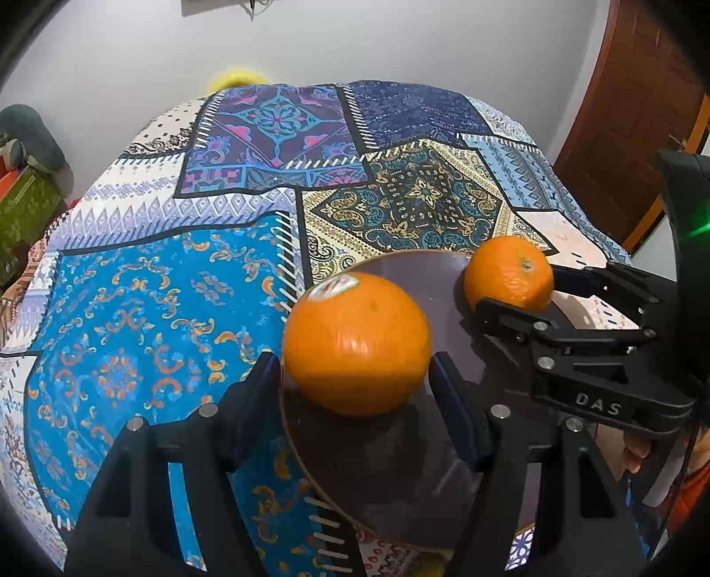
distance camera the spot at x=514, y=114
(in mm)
about 1200 millimeters
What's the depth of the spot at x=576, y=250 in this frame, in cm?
about 21.9 centimeters
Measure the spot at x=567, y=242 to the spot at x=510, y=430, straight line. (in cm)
about 26.2 centimeters
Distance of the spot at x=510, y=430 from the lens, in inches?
about 2.4 inches
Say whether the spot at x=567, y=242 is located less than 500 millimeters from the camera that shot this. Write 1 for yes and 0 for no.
1
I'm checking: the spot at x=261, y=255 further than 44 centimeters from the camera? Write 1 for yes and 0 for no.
0
